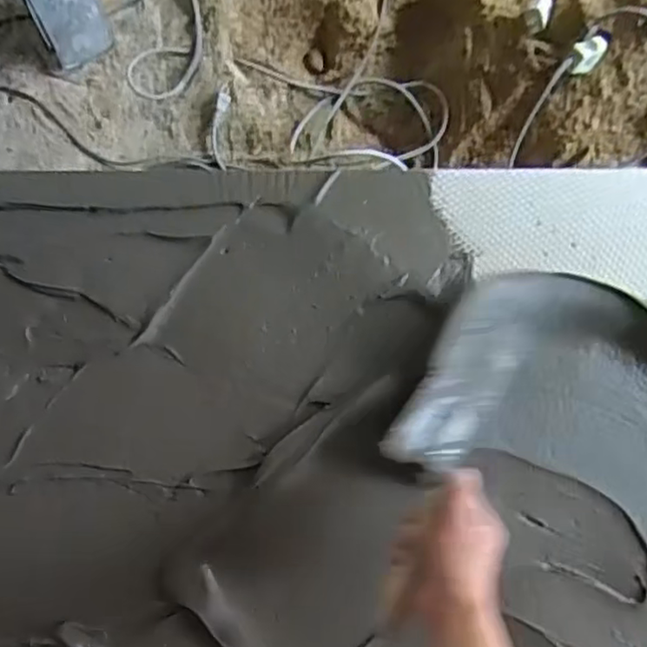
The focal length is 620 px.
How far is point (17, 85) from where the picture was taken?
3.527ft

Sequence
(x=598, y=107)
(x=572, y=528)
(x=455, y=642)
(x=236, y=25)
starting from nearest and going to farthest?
(x=455, y=642) < (x=572, y=528) < (x=598, y=107) < (x=236, y=25)

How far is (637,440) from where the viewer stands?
0.648 meters

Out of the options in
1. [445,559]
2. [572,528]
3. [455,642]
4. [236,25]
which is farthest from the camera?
[236,25]

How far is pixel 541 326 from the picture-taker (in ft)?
2.145

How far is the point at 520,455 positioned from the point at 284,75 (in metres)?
0.714

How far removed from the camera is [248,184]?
693mm

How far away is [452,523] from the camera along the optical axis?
20.25 inches

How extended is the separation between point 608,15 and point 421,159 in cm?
26.8

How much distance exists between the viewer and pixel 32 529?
2.089 ft

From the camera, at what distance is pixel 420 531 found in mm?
532

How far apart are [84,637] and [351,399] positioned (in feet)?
1.289

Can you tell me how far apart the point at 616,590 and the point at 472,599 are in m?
0.228

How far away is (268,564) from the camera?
0.619m

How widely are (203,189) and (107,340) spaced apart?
0.193m

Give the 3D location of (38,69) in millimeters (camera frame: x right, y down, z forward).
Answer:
(-488, -420, 1083)

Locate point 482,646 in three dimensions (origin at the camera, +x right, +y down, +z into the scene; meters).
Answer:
(0.118, 0.241, 0.441)

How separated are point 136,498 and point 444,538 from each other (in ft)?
1.086

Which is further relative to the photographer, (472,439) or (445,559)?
(472,439)

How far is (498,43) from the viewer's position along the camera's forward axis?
966 millimetres

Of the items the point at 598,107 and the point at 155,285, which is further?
the point at 598,107

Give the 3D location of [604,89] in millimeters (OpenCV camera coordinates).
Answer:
(354, -287, 944)

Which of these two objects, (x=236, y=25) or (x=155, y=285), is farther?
(x=236, y=25)
